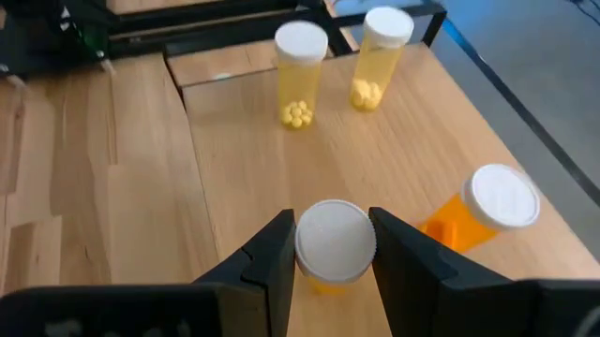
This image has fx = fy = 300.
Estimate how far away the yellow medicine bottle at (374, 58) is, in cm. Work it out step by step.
Physical size ≈ 2.2 cm
Endpoints: (359, 54), (396, 64)
Apparent size = √((396 − 359)² + (64 − 54)²) = 38 px
Depth = focal length × physical size ÷ apparent size = 300 × 2.2 ÷ 38 = 17.4 cm
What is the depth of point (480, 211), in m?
0.112
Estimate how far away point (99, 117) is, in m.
0.367
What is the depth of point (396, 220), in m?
0.094
